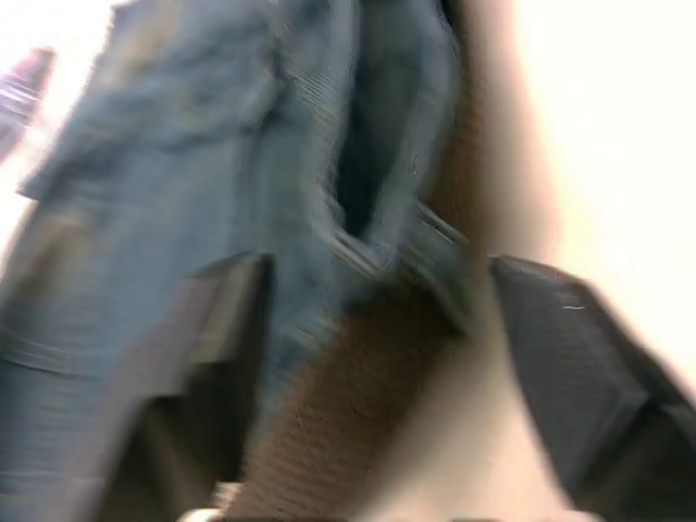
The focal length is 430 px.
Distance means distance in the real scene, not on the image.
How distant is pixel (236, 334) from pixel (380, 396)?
about 0.040 meters

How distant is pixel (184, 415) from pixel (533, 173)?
about 0.123 meters

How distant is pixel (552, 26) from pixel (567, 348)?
about 0.137 meters

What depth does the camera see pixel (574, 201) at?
about 0.124 meters

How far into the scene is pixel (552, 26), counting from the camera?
about 0.153 meters

